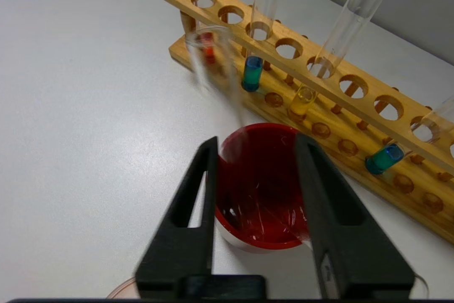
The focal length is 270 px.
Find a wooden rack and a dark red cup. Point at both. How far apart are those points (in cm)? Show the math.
Wooden rack: pixel (426, 198), depth ≈ 25.4 cm
Dark red cup: pixel (259, 189), depth ≈ 24.0 cm
Offset in the image plane ≈ 15.9 cm
Depth offset = 25.4 − 24.0 = 1.4 cm
Total distance = √(offset in the image plane² + depth offset²) = √(15.9² + 1.4²) = 16.0 cm
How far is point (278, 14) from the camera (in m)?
0.364
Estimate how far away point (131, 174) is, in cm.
25.8
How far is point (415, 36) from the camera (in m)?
0.351
